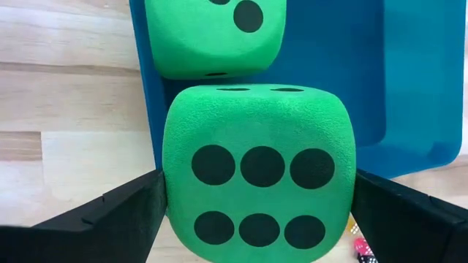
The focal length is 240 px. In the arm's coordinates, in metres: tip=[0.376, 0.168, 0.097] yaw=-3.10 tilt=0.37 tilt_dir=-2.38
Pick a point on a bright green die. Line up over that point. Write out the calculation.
Bright green die: at (259, 185)
Going straight down, the gripper lands at: (257, 174)
Offset right in the picture: about -0.005 m
Offset up in the picture: about 0.000 m
Picture right, in the arm's axes = (cos(yaw), sin(yaw)) = (cos(-3.10), sin(-3.10)) = (-0.999, -0.042)
Picture up, in the arm's axes = (-sin(yaw), cos(yaw)) = (0.042, -0.999)
Move = offset right * picture right + offset up * picture up = -0.005 * (-0.999, -0.042) + 0.000 * (0.042, -0.999) = (0.005, 0.000) m
Goal = tip + move = (0.376, 0.168) + (0.005, 0.000) = (0.381, 0.168) m
Distance to move = sqrt(0.005^2 + 0.000^2) = 0.005 m
Already lined up (within 0.02 m)? 0.005 < 0.02, so yes
